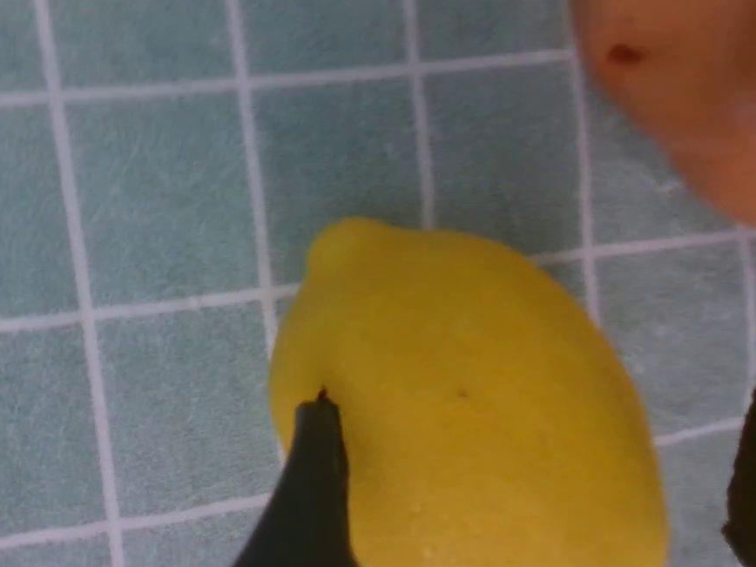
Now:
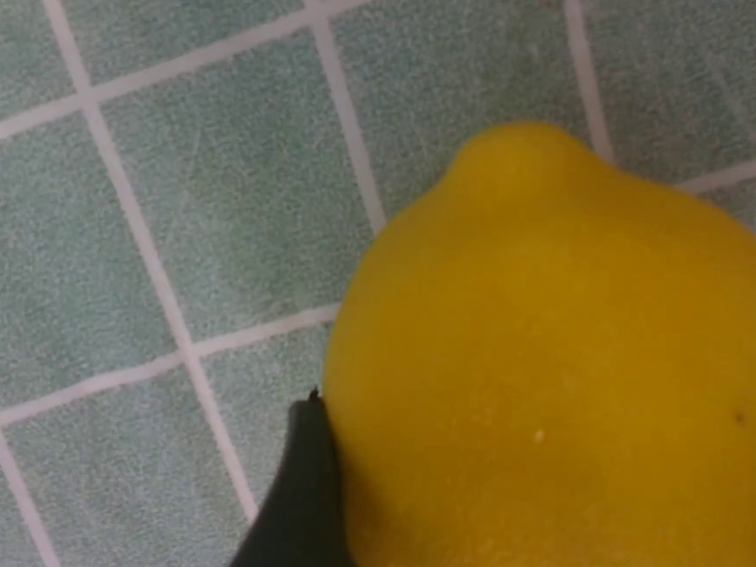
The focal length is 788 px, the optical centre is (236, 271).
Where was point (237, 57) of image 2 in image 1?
[180, 94]
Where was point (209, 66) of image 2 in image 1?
[158, 95]
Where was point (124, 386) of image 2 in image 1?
[21, 336]
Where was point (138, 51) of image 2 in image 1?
[106, 69]
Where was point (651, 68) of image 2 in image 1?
[460, 181]
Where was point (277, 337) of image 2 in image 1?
[164, 315]
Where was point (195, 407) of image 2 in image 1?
[78, 366]
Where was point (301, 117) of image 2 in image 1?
[218, 152]
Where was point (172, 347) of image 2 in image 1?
[75, 307]
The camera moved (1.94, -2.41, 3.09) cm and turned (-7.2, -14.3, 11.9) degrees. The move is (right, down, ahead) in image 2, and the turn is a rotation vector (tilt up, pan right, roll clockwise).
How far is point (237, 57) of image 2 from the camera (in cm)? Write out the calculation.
Match in image 1: (180, 94)
Lens distortion: small
Without the rotation = (180, 94) rotated by (7.2, 14.3, -11.9) degrees = (331, -20)
Shift in x = 331 − 237 = 94 px
Pixels from centre = 331 − 236 = 95 px
Depth = (focal length × move right − pixels from centre × move ahead) / shift = (788 × 1.94 − 95 × 3.09) / 94 = (1528.72 − 293.55) / 94 = 1235.17 / 94 = 13.1 cm
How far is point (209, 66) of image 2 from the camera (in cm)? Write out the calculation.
Match in image 1: (158, 95)
Lens distortion: small
Without the rotation = (158, 95) rotated by (7.2, 14.3, -11.9) degrees = (309, -12)
Shift in x = 309 − 209 = 100 px
Pixels from centre = 309 − 236 = 73 px
Depth = (focal length × move right − pixels from centre × move ahead) / shift = (788 × 1.94 − 73 × 3.09) / 100 = (1528.72 − 225.57) / 100 = 1303.15 / 100 = 13.0 cm
